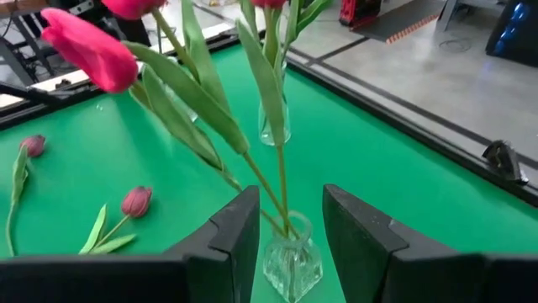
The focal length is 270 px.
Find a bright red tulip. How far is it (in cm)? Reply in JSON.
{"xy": [85, 45], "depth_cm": 13.0}
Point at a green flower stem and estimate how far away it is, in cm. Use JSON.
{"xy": [126, 218], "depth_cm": 39.9}
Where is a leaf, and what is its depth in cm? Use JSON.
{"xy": [96, 232], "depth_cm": 37.3}
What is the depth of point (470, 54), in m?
2.262
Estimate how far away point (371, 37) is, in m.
2.601
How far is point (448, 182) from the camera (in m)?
0.399
